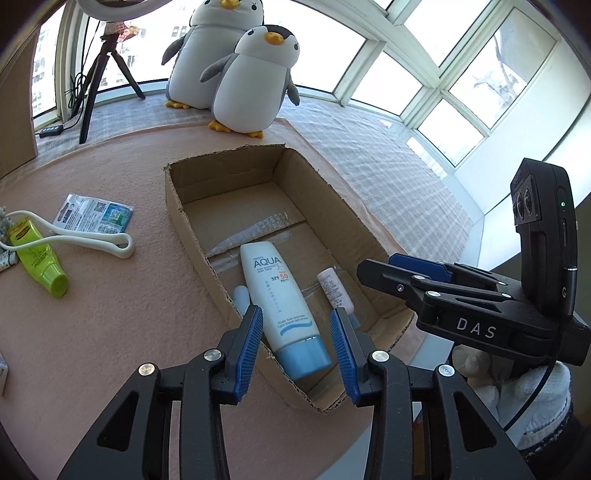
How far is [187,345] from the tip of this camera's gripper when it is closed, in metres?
0.116

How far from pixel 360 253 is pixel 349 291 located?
0.048m

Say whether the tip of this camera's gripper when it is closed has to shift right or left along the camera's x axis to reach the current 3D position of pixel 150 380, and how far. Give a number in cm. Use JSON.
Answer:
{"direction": "left", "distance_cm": 5.0}

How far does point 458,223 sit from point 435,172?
0.350 m

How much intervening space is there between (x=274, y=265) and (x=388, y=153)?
0.623 meters

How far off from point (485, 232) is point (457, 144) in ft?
2.154

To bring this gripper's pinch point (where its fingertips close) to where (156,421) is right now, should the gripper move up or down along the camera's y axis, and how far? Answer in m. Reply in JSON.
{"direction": "down", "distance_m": 0.018}

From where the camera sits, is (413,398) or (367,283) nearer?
(413,398)

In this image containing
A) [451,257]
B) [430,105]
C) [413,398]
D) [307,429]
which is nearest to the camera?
[413,398]

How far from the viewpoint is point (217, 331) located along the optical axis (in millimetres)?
191

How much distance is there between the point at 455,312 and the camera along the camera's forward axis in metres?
0.084

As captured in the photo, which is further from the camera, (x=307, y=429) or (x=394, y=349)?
(x=394, y=349)

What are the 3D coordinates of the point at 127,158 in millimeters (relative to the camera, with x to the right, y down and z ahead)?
(-245, -135, 241)

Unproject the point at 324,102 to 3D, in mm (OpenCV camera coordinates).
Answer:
(100, -540, 693)

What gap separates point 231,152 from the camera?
0.762ft

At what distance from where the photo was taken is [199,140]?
316 mm

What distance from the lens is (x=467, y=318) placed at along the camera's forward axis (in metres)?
0.079

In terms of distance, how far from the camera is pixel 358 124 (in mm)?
681

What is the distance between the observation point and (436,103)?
3.288ft

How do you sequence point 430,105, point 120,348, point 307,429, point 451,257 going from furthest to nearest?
point 430,105 → point 451,257 → point 307,429 → point 120,348

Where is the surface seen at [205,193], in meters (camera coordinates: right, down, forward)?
(-0.110, -0.070, 0.251)

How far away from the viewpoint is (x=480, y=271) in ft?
0.491

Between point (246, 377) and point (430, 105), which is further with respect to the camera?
point (430, 105)

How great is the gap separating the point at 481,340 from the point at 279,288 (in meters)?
0.164

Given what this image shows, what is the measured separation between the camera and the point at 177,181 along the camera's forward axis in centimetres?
21.0

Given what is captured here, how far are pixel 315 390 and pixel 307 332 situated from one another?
63 millimetres

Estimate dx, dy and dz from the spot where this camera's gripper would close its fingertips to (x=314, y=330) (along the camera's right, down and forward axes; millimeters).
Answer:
(15, 33, 56)
